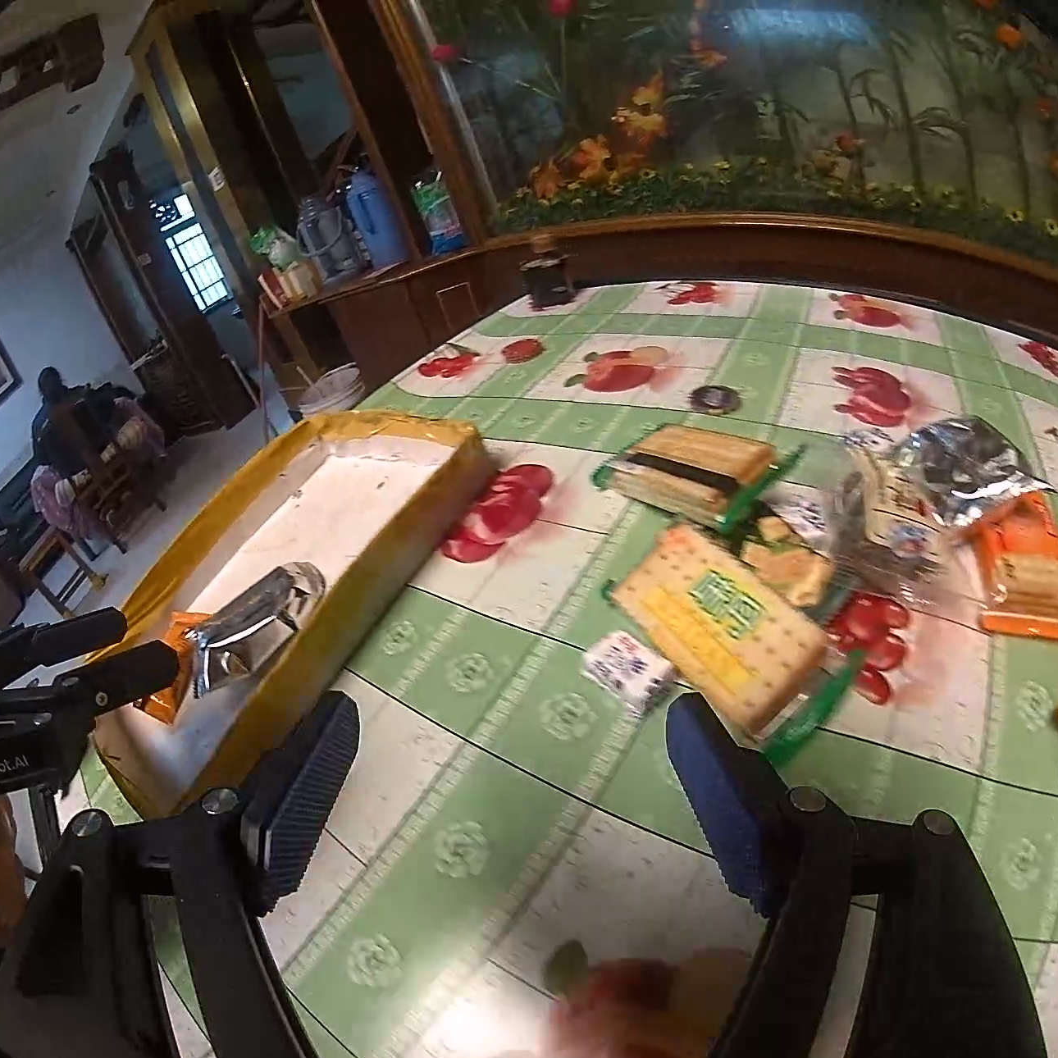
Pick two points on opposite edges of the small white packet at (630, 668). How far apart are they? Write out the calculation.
True span ≈ 2.2 cm
Opposite edges: (610, 693), (648, 648)
Span in pixels = √((648 − 610)² + (693 − 648)²) = 59 px
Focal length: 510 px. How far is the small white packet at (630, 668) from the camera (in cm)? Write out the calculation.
Distance = focal length × true span / span in pixels = 510 × 2.2 / 59 = 19.0 cm
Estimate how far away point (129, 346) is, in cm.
338.7
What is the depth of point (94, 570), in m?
2.460
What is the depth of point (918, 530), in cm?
15.5
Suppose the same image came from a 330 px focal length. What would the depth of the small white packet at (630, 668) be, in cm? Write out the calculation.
Distance = focal length × true span / span in pixels = 330 × 2.2 / 59 = 12.3 cm
